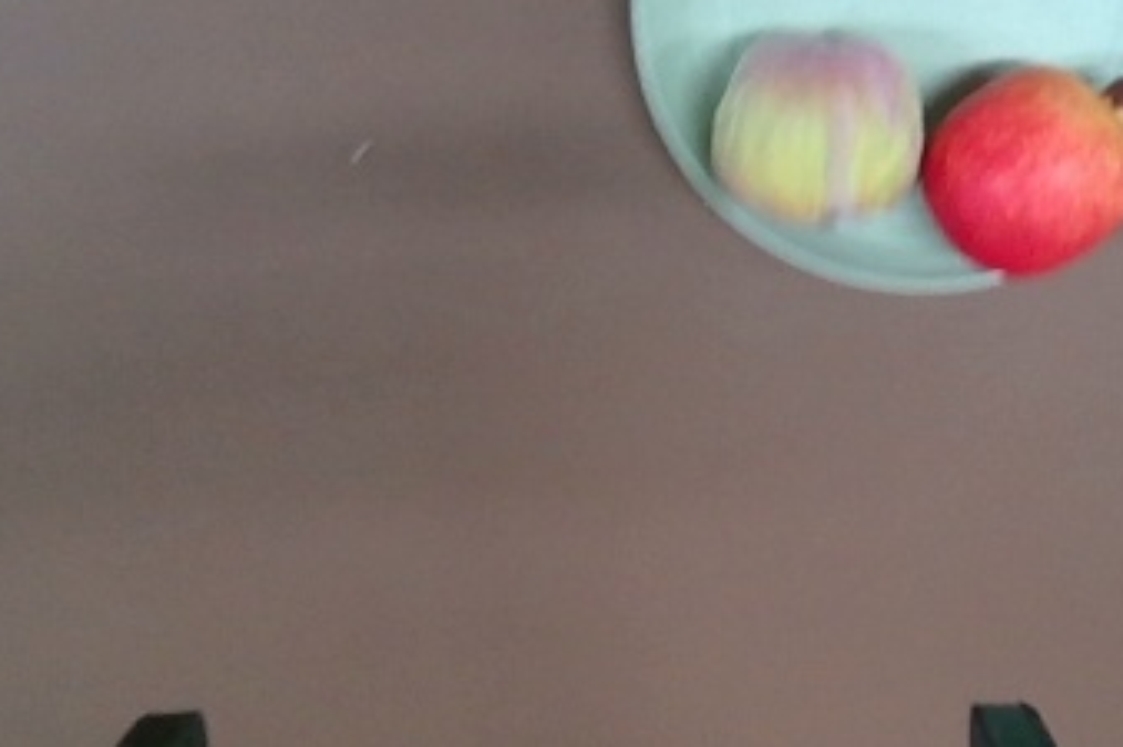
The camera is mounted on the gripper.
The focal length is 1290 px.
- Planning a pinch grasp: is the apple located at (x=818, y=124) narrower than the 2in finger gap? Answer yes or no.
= no
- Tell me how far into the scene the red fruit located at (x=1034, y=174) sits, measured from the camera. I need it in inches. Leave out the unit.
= 17.5
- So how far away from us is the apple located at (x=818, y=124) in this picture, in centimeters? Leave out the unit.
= 44.7
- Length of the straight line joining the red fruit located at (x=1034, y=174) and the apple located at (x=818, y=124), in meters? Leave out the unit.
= 0.077
